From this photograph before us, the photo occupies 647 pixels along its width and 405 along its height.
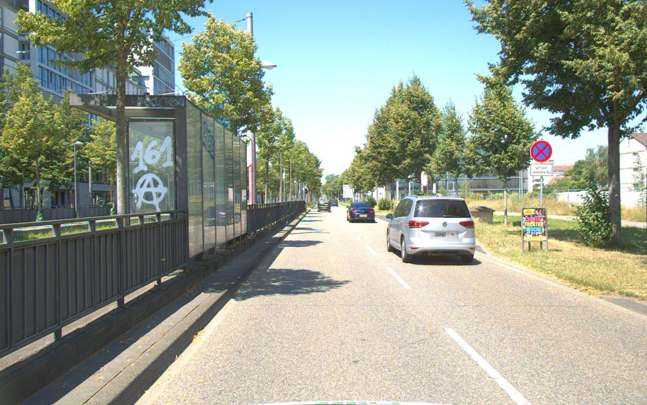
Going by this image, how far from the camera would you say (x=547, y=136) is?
73.3 ft

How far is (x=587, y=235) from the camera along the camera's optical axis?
18274mm

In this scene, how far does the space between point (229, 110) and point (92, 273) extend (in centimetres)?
1178

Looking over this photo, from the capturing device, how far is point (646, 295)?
26.3 ft

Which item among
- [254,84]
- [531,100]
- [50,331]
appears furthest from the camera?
[531,100]

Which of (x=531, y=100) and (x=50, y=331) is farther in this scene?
(x=531, y=100)

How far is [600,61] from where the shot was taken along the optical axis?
49.0ft

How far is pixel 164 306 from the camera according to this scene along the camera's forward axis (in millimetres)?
6934

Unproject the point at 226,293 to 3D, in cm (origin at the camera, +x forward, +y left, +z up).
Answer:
(830, 156, -137)

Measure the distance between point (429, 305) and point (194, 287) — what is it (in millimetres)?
3645

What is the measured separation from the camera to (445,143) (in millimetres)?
36748

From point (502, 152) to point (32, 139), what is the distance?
2330 centimetres

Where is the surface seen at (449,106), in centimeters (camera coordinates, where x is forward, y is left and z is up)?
(3784, -841, 612)

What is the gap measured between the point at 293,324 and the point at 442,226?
21.1 feet

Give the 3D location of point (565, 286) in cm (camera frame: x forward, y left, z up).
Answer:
(1013, -442, -155)

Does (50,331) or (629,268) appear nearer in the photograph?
(50,331)

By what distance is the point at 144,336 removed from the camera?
5.51 meters

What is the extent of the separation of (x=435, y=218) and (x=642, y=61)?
24.0 feet

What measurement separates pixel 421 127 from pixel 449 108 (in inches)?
365

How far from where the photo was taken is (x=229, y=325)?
6785mm

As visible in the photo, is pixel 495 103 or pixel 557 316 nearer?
pixel 557 316

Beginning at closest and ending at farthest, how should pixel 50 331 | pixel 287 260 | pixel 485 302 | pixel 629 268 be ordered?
pixel 50 331 → pixel 485 302 → pixel 629 268 → pixel 287 260

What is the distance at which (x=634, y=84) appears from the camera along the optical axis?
55.7 feet
